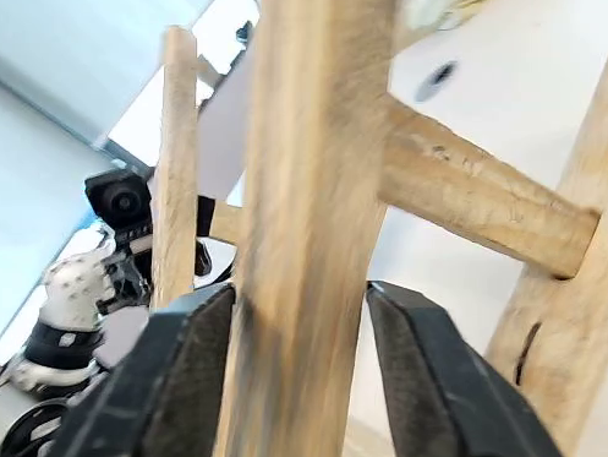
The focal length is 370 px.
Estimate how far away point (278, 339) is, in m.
0.090
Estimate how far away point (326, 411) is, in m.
0.095
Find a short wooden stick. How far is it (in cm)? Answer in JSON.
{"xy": [442, 179], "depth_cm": 12.2}
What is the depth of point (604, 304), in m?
0.142
